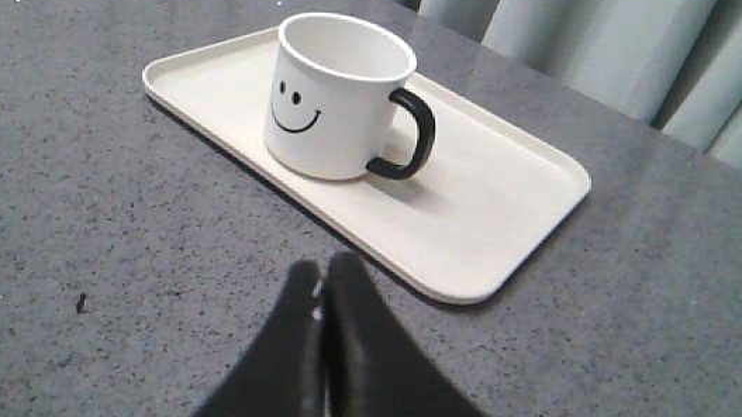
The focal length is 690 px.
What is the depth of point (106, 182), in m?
0.429
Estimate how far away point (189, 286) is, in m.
0.373
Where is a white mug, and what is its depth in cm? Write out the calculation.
Pixel: (314, 79)
Opposite edges: (271, 87), (430, 110)
Span in the image = √((430 - 271)² + (110 - 87)²) = 161 px
Real span ≈ 10.5 cm
Depth = focal length · real span / span in the image = 690 · 10.5 / 161 = 45.0 cm
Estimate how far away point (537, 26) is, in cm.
71.6
